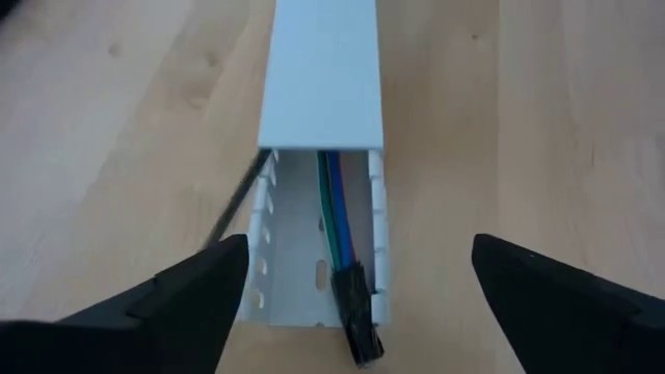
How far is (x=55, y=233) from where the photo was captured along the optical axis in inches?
6.61

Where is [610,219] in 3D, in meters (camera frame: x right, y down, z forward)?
(0.140, 0.015, 0.169)

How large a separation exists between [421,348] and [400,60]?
0.546ft

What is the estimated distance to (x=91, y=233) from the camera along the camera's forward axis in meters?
0.168

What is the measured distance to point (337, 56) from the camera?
0.503ft

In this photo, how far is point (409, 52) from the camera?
217 millimetres

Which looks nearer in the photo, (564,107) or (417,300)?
(417,300)

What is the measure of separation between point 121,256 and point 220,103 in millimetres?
100

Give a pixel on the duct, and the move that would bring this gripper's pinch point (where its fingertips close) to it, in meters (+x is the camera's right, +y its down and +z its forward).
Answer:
(322, 94), offset (-0.015, -0.060, 0.035)

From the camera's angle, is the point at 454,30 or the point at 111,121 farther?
the point at 454,30

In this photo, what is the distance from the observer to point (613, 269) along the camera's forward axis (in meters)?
0.158

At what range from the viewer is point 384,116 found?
0.641 feet

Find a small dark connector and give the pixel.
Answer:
(357, 311)

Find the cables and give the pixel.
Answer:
[341,224]

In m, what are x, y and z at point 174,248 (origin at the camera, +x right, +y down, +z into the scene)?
(-0.079, 0.029, 0.165)

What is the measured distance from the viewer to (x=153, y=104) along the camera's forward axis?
0.202 metres

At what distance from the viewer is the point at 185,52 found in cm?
21.9

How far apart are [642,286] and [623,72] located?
5.37 inches

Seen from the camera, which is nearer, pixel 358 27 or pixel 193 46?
pixel 358 27

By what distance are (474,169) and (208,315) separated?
15.2 cm
